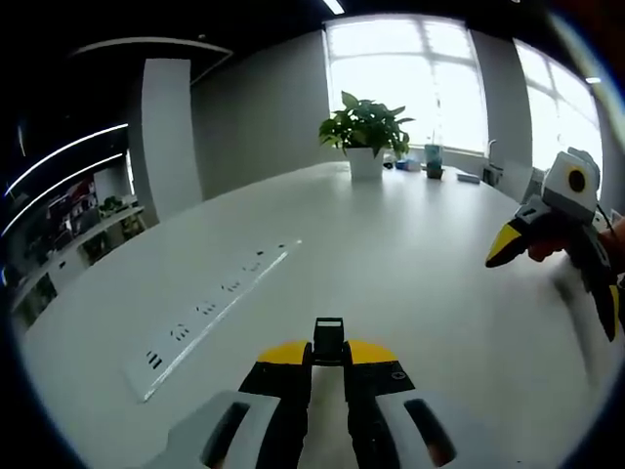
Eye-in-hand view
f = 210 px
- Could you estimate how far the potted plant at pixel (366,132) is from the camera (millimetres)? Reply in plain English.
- From where the picture was taken, the potted plant at pixel (366,132) is about 633 mm away.
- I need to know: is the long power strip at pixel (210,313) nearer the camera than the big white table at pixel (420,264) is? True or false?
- true
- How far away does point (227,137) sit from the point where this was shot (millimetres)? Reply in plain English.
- Point (227,137) lies at roughly 2463 mm from the camera.
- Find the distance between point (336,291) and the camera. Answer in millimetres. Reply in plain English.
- Point (336,291) appears at a camera distance of 207 mm.
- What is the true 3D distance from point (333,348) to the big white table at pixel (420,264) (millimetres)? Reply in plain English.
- The distance from point (333,348) to the big white table at pixel (420,264) is 168 mm.
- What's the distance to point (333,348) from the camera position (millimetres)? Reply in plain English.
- Point (333,348) lies at roughly 116 mm from the camera.
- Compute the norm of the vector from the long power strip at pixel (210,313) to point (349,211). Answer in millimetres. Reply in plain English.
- Measured point to point, the long power strip at pixel (210,313) and point (349,211) are 329 mm apart.
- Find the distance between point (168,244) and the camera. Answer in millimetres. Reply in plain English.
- Point (168,244) is at a depth of 368 mm.
